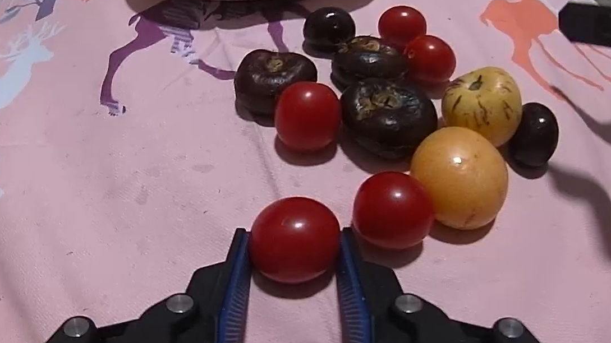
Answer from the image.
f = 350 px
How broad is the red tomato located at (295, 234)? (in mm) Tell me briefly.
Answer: roughly 29 mm
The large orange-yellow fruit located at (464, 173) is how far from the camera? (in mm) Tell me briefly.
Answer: About 118 mm from the camera.
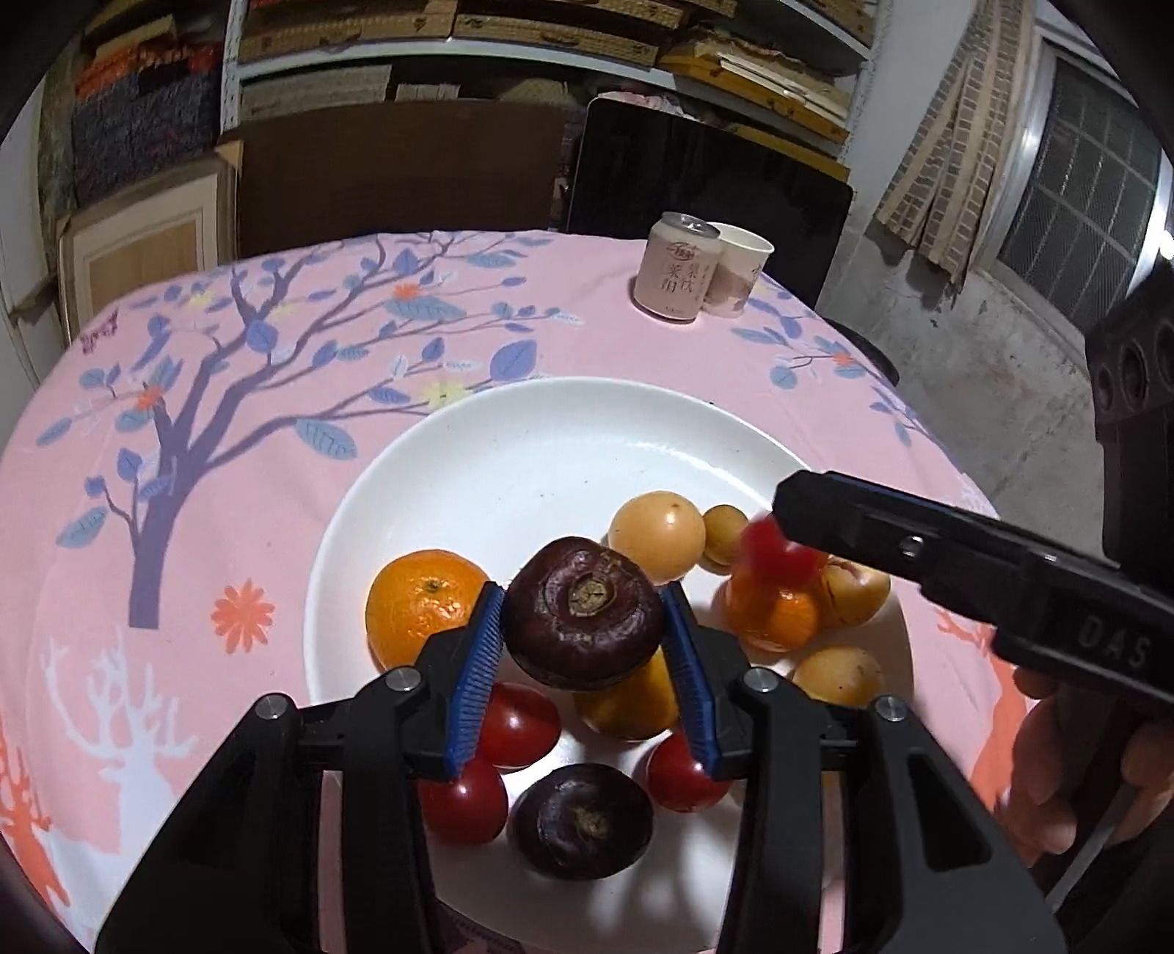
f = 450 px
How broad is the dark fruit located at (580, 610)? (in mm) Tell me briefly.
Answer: roughly 40 mm
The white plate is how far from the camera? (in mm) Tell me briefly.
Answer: About 215 mm from the camera.
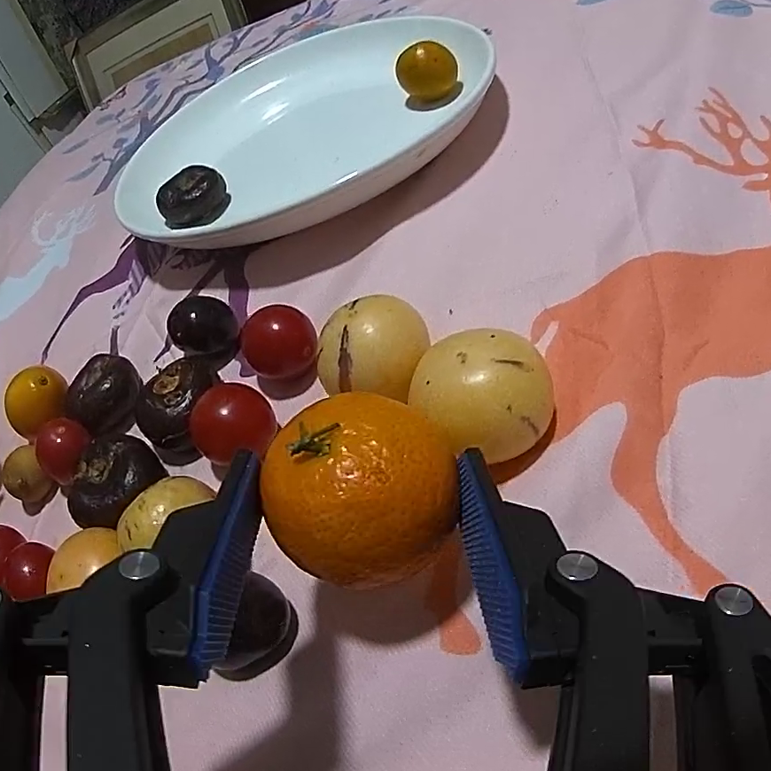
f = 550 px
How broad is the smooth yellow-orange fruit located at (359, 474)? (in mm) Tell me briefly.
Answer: roughly 41 mm
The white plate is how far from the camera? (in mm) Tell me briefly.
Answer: About 350 mm from the camera.
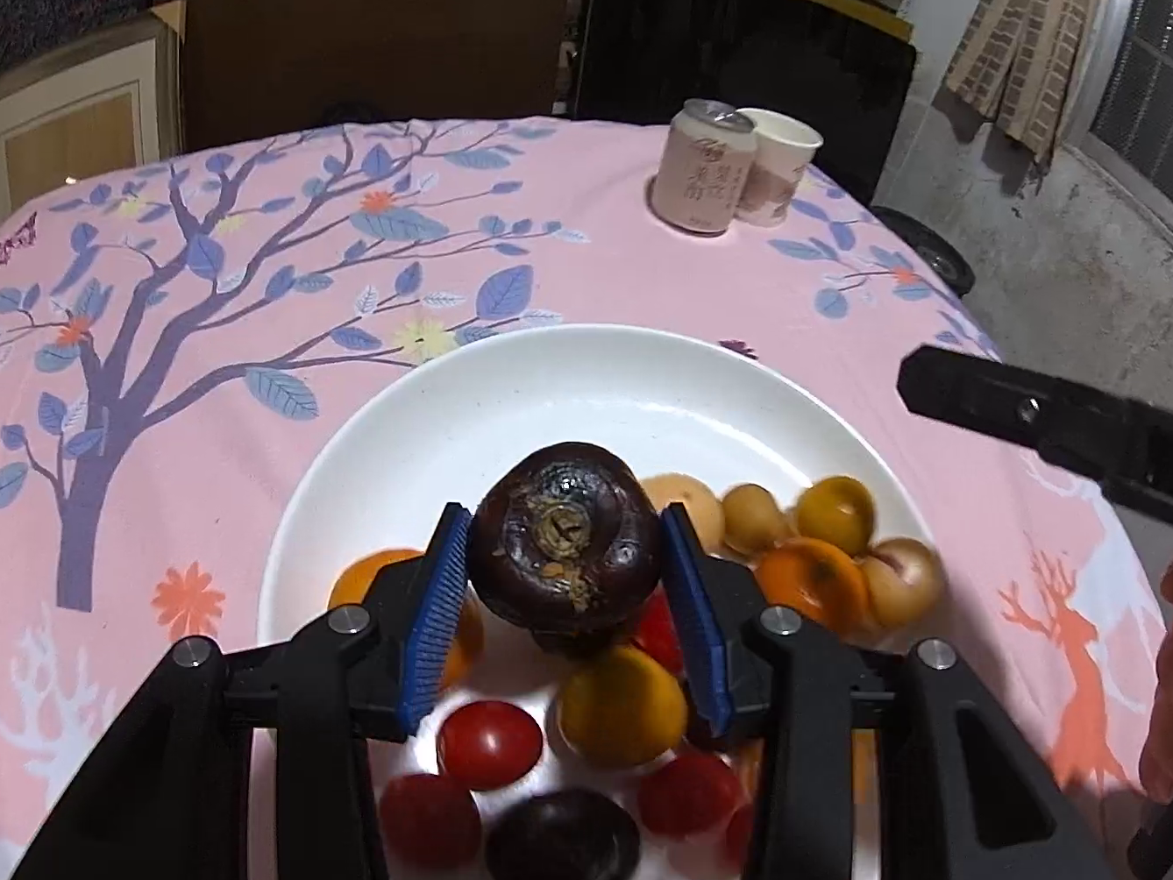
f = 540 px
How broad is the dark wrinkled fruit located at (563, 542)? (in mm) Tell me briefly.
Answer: roughly 40 mm
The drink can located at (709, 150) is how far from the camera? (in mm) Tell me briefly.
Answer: About 337 mm from the camera.
